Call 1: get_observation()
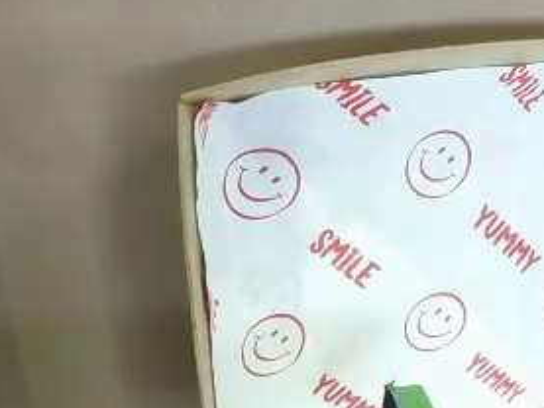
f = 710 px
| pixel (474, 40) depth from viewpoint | 173 millimetres |
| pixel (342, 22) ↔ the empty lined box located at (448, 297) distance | 77 millimetres |
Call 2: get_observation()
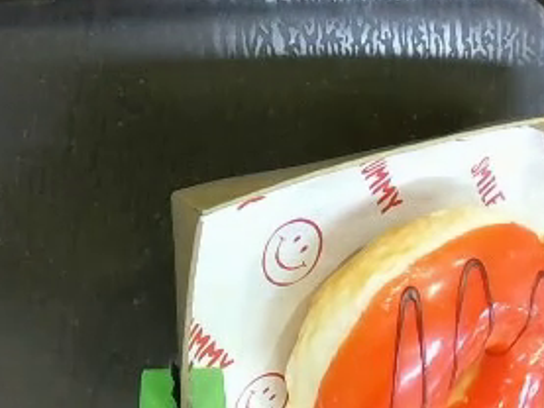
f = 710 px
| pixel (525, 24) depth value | 210 millimetres |
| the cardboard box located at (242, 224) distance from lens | 142 millimetres |
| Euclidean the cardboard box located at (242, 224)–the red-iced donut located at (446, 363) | 65 millimetres |
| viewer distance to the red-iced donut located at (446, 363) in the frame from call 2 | 168 millimetres |
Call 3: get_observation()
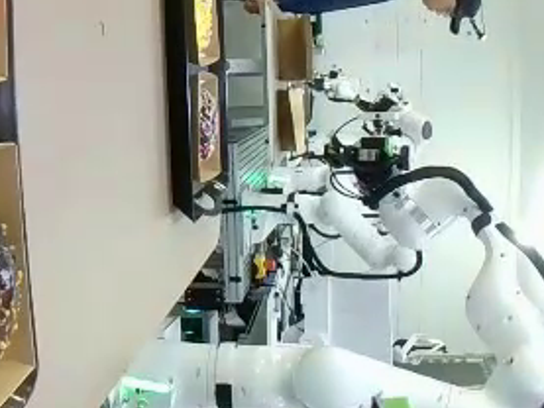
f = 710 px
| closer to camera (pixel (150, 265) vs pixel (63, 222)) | Pixel (63, 222) |
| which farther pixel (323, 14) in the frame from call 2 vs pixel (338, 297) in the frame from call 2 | Pixel (323, 14) in the frame from call 2 |
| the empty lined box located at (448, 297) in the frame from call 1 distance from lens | 186 millimetres |
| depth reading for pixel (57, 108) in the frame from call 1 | 158 millimetres |
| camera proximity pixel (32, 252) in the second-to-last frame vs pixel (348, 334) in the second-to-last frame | Pixel (348, 334) in the second-to-last frame |
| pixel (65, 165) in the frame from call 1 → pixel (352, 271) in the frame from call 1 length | 75 millimetres |
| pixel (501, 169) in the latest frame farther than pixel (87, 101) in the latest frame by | 4426 millimetres |
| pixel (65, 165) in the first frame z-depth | 163 millimetres |
